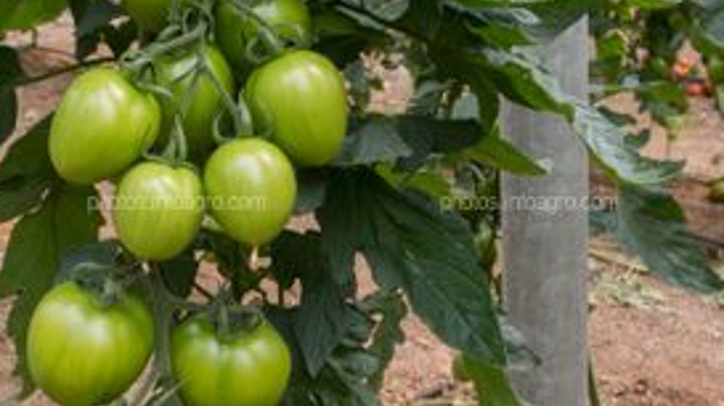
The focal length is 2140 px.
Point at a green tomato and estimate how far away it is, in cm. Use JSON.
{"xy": [88, 346], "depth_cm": 94.8}
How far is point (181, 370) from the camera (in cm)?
98.9
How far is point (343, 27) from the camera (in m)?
1.055
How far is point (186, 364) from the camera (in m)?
0.986
